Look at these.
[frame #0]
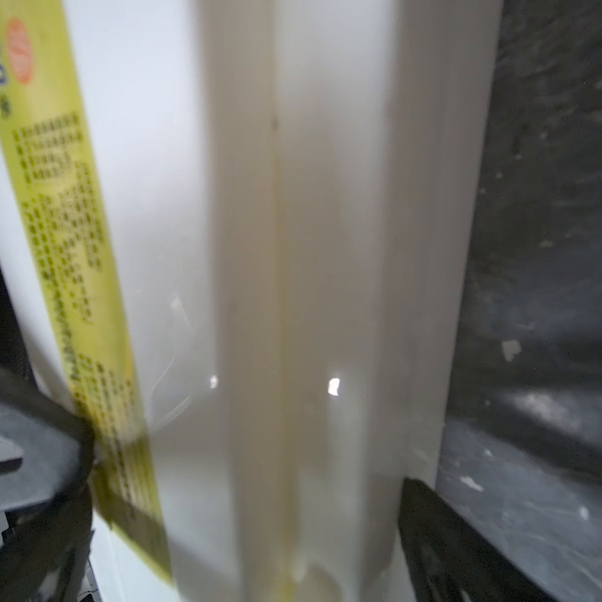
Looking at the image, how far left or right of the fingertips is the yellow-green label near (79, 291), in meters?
left 0.037 m

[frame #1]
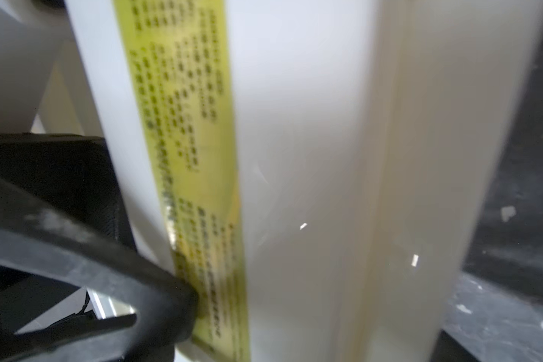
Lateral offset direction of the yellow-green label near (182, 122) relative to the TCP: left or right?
left

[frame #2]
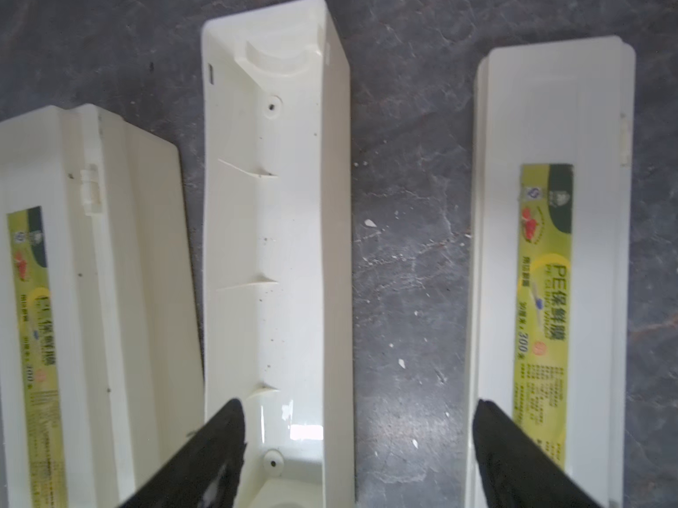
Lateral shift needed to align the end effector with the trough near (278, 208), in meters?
left 0.081 m

